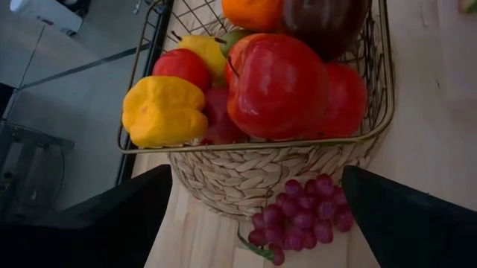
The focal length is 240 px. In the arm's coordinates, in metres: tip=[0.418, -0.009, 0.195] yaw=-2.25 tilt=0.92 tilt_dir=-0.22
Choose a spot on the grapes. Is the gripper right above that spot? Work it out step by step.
Grapes: pixel (302, 219)
Spot straight below the gripper: (331, 215)
Gap right in the picture: about -0.026 m
Gap up in the picture: about -0.003 m
Picture right, in the arm's axes = (cos(yaw), sin(yaw)) = (cos(-2.25), sin(-2.25)) = (-0.628, -0.778)
Picture up, in the arm's axes = (-sin(yaw), cos(yaw)) = (0.778, -0.628)
Move = gap right * picture right + gap up * picture up = -0.026 * (-0.628, -0.778) + (-0.003) * (0.778, -0.628) = (0.014, 0.022) m
Goal = tip + move = (0.418, -0.009) + (0.014, 0.022) = (0.432, 0.013) m
Distance to move = sqrt(0.014^2 + 0.022^2) = 0.026 m
Lined up (within 0.02 m)? 0.026 >= 0.02, so no
